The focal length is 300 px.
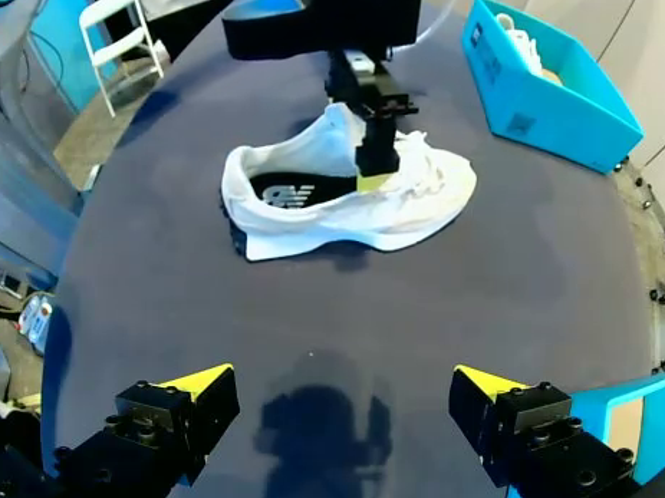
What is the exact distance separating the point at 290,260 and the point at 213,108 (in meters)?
0.31

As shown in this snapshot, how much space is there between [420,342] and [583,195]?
0.41 m

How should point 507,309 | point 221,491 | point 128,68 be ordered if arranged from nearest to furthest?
point 221,491
point 507,309
point 128,68

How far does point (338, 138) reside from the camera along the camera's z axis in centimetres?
29.1

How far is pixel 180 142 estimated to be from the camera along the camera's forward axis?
0.41 metres

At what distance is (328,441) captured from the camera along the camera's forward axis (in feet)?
0.85

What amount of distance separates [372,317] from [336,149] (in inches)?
7.11

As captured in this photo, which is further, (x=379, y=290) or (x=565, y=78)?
(x=565, y=78)

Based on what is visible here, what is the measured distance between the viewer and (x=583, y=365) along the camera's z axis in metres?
0.28

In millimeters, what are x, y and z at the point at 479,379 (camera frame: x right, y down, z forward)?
(54, 48, 96)

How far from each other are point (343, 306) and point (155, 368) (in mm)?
228

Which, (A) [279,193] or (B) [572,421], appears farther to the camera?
(A) [279,193]

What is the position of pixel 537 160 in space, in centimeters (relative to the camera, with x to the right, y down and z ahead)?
(34.8, -15.7, 41.4)

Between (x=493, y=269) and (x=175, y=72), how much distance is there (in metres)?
0.68

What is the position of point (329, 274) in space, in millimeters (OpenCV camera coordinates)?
(-3, 28, 330)

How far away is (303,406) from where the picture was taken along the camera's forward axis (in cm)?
27.4

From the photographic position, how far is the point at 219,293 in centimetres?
31.9

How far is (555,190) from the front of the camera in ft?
1.28

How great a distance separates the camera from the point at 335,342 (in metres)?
0.30

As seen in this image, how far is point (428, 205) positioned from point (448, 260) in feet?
0.25

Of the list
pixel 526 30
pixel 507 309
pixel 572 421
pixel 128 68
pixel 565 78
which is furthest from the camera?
pixel 128 68

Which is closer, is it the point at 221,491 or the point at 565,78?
the point at 221,491

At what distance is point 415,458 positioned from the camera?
0.823ft
